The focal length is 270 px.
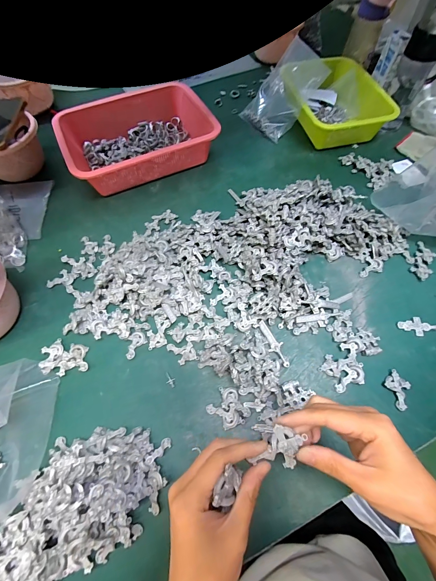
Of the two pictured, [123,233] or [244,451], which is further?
[123,233]

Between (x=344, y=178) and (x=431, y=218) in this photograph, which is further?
(x=344, y=178)

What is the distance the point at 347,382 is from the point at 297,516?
175 mm

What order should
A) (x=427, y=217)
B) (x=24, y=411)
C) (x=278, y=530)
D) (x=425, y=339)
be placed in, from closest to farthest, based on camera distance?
(x=278, y=530)
(x=24, y=411)
(x=425, y=339)
(x=427, y=217)

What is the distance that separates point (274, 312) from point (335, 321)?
0.315 ft

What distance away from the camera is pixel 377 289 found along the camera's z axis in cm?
45.0

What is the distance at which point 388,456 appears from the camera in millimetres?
196

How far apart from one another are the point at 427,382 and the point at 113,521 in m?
0.43

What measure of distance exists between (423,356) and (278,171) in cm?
45.2

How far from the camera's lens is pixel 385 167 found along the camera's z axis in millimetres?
597

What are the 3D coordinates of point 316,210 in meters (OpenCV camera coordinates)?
(0.174, -0.142, 0.479)

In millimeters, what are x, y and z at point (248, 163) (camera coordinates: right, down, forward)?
(68, -284, 611)

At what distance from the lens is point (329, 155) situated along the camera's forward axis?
63.9 centimetres

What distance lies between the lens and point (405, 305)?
437 millimetres

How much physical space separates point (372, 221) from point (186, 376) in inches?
16.56

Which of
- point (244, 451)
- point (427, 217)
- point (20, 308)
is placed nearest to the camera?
point (244, 451)

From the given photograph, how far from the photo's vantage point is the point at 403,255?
480 mm

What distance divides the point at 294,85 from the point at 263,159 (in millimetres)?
183

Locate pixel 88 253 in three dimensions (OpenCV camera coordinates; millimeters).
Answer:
(-236, -67, 496)

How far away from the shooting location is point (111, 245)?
1.653 ft

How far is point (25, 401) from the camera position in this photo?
1.193 ft

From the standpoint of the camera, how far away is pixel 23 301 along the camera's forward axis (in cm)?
45.9

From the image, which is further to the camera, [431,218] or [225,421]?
[431,218]
